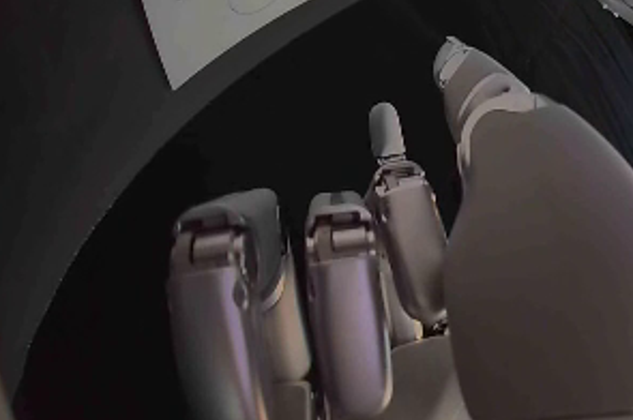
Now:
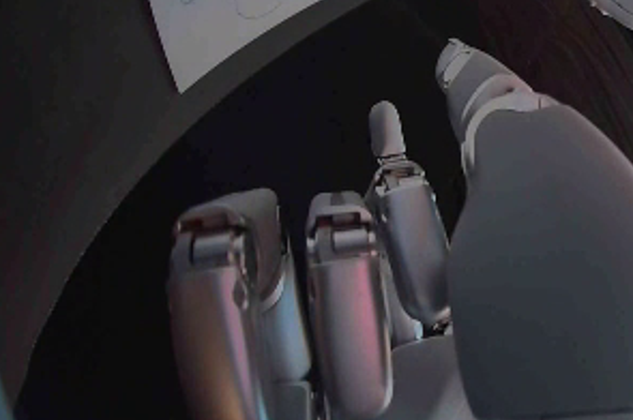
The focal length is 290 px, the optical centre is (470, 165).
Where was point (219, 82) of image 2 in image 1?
[214, 79]
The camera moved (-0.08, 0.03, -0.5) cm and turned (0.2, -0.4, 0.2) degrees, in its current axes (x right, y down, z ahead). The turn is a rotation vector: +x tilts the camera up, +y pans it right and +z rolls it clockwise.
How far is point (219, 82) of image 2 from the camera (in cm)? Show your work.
Match in image 1: (214, 79)
Lens distortion: too large to triangulate
Estimated depth: about 22.7 cm
